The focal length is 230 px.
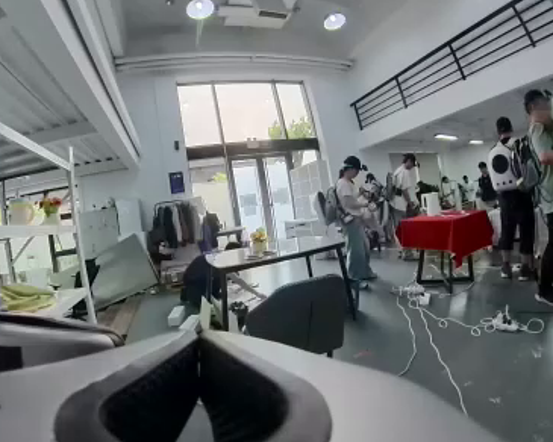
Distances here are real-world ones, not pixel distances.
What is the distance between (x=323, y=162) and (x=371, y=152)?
9.119ft

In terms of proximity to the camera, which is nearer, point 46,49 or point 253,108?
point 46,49

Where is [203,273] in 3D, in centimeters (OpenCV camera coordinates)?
(-82.5, 62.4, 253.8)

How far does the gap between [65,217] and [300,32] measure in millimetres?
7733

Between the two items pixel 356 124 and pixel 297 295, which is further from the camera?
pixel 356 124

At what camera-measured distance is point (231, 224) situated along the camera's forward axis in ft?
17.029

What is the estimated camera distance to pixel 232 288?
10.815 ft

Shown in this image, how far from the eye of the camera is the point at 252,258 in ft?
5.768

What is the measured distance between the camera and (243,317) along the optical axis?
2.204 metres

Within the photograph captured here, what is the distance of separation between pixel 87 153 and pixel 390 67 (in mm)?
7094

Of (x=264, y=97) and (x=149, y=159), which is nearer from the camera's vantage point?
(x=149, y=159)

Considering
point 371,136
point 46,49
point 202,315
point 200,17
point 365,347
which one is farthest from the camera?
point 371,136

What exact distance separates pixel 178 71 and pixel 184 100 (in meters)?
0.744

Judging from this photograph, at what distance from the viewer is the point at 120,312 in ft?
8.657

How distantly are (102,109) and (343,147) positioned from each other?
5796mm

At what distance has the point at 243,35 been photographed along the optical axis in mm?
4830

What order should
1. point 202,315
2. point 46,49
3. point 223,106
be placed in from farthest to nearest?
point 223,106 → point 202,315 → point 46,49

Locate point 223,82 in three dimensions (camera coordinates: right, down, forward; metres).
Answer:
(-1.155, -3.542, 5.168)

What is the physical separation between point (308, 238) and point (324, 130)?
4.523m

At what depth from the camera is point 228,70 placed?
5.012m

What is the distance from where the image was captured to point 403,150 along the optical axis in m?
7.037

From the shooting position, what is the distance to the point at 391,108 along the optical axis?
5459 mm

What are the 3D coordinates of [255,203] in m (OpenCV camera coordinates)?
(-0.494, -0.420, 5.507)
